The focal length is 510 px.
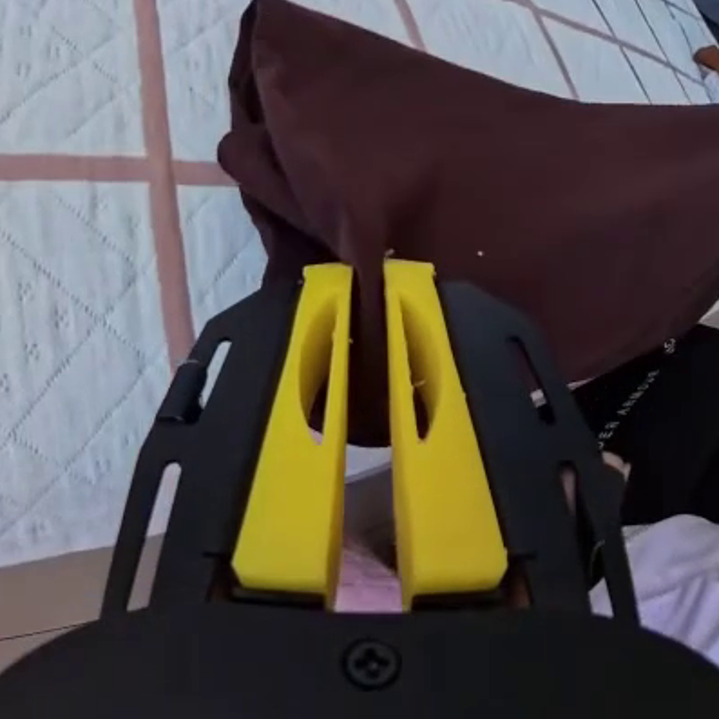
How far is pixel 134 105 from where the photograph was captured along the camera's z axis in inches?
8.34

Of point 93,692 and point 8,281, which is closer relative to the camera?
point 93,692

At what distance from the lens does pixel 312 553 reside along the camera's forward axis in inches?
2.71

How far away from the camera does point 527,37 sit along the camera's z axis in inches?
15.60

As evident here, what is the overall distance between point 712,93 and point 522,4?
0.570 metres

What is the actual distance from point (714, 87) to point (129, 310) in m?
1.002

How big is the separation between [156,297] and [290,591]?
179 mm

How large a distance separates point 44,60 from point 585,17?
0.601 meters

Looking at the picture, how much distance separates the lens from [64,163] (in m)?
0.194

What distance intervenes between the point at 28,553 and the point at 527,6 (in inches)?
23.27

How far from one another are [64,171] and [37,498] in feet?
0.471

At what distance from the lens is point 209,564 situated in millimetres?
66

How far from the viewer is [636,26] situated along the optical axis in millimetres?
589

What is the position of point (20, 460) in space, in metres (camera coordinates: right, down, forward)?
(-0.140, 0.047, 0.184)

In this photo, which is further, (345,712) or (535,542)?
(535,542)

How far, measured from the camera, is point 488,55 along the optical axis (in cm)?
35.6

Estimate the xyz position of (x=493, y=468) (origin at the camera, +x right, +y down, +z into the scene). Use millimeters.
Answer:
(21, 17, 78)

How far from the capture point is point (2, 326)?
18.1cm

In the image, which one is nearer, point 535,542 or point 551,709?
point 551,709

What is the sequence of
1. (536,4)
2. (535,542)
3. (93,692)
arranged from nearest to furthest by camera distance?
(93,692), (535,542), (536,4)

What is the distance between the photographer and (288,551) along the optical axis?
0.069m

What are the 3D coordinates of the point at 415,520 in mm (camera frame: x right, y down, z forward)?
(8, 23, 72)

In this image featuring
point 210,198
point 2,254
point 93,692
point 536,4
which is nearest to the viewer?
point 93,692
